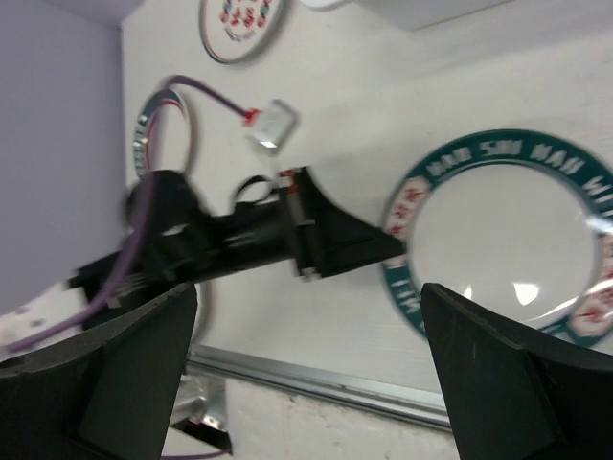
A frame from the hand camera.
depth reading for the surface at (568, 60) (inches) = 12.5
depth reading for the surface at (567, 147) (inches) = 12.4
depth reading for the surface at (467, 216) (inches) = 14.6
depth reading for the surface at (274, 393) (inches) = 20.9
depth reading for the surface at (40, 44) (inches) = 30.2
